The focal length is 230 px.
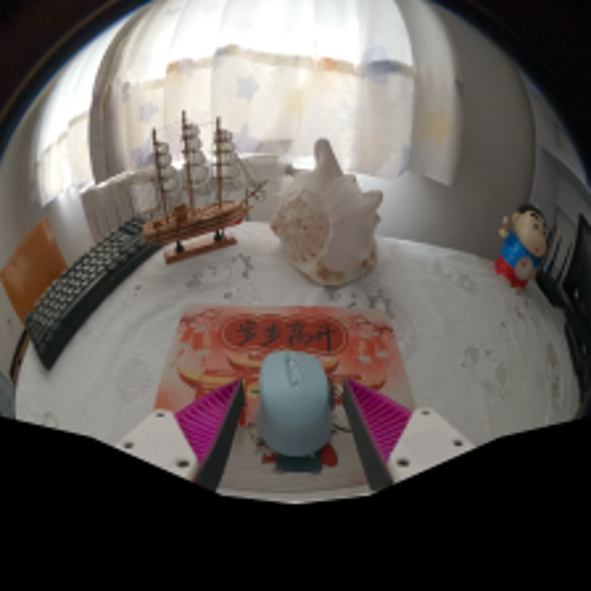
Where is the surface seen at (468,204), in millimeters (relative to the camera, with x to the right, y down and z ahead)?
(584, -305, 568)

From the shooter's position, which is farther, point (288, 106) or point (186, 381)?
point (288, 106)

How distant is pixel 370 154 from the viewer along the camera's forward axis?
0.434 m

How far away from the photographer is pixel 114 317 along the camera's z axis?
9.55 inches

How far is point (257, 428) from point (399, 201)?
70.8cm

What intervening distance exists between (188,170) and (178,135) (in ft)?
1.161

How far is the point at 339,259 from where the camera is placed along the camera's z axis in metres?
0.312

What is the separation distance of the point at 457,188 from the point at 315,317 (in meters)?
0.680

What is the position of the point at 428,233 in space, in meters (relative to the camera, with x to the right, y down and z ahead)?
(0.456, -0.209, 0.678)

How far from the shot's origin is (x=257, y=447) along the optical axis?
6.43 inches

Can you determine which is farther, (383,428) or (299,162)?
(299,162)

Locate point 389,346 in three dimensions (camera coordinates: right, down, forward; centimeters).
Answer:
(11.0, 6.2, 25.2)

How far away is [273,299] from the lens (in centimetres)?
29.7

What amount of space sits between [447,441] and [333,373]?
0.162 metres

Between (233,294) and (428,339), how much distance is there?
265 millimetres

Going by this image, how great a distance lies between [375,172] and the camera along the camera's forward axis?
451 millimetres

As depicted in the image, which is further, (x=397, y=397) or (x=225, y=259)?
(x=225, y=259)

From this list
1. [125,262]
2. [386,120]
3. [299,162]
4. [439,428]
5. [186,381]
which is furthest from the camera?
[299,162]

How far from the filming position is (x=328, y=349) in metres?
0.245

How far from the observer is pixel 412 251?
423 mm

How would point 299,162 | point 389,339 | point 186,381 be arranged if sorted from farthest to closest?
point 299,162
point 389,339
point 186,381

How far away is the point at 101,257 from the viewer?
11.05 inches

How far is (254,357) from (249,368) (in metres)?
0.014
